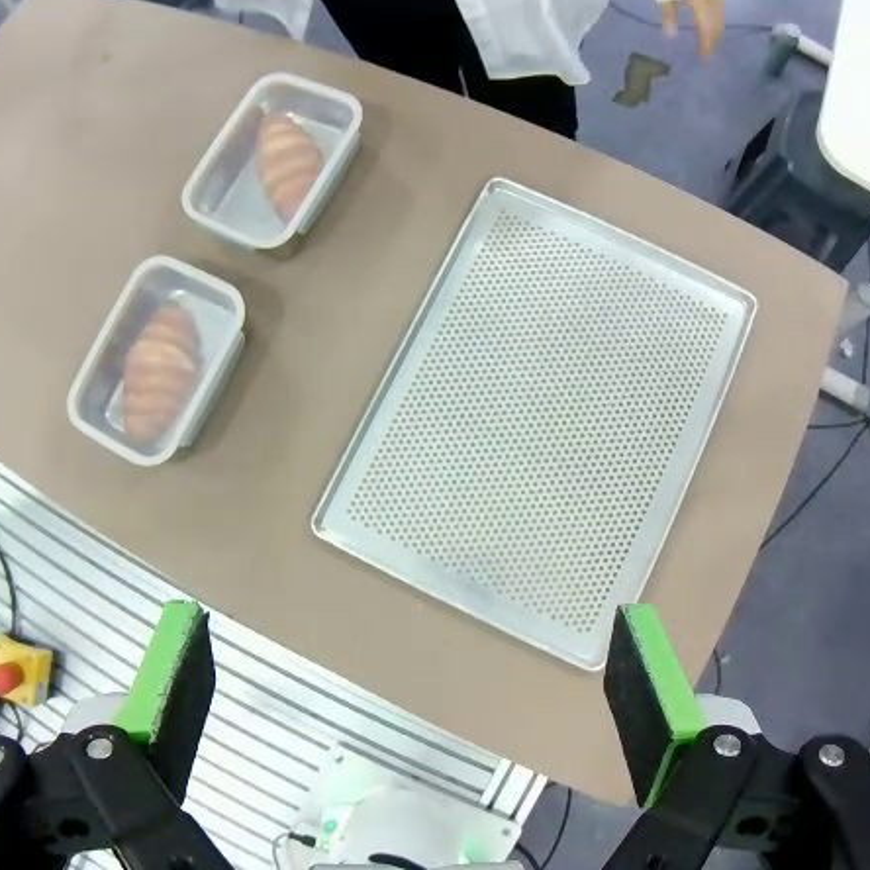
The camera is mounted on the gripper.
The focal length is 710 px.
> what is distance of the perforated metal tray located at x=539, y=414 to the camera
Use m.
Maybe 0.673 m.
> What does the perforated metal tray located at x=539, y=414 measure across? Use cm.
roughly 30.8 cm
